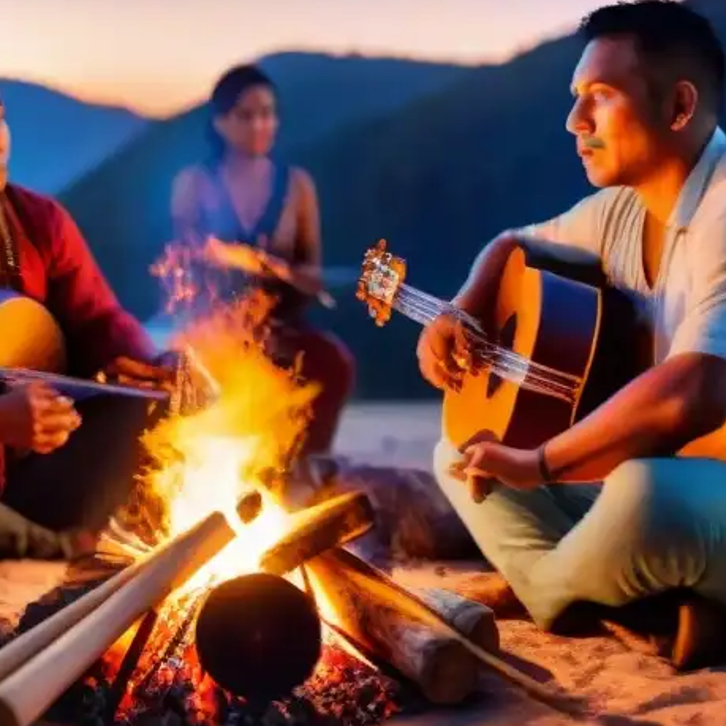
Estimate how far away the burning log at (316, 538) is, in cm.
389.8
